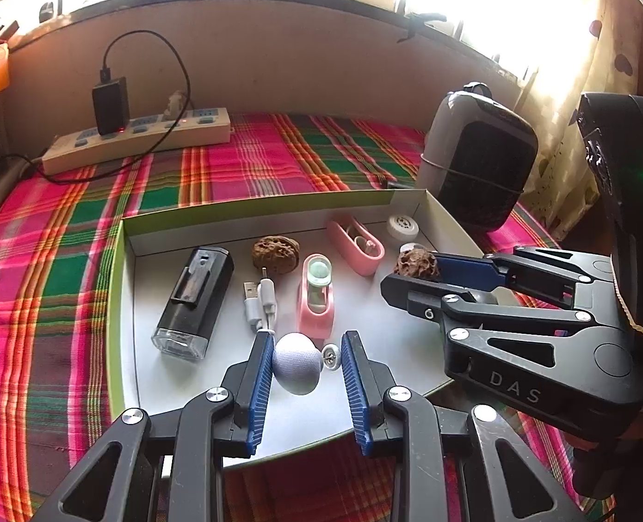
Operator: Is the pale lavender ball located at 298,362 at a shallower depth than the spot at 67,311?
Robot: Yes.
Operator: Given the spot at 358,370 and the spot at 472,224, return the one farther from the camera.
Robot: The spot at 472,224.
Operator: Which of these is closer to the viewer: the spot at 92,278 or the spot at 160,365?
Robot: The spot at 160,365.
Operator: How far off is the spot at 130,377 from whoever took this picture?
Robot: ~4 inches.
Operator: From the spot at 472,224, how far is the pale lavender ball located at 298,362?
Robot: ~9 inches.
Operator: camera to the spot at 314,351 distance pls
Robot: ~4 inches.
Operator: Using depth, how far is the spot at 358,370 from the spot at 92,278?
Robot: ~7 inches.
